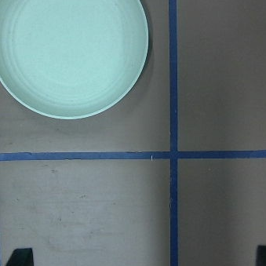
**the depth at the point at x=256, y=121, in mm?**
That's 478 millimetres.

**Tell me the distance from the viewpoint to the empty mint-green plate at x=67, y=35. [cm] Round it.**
Its depth is about 46 centimetres.

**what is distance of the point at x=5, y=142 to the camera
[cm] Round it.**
48 centimetres, roughly.

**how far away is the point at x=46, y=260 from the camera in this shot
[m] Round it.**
Around 0.50 metres.

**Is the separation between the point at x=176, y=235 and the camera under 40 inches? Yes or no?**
yes

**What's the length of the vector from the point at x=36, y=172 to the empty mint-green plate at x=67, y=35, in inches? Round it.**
roughly 7 inches

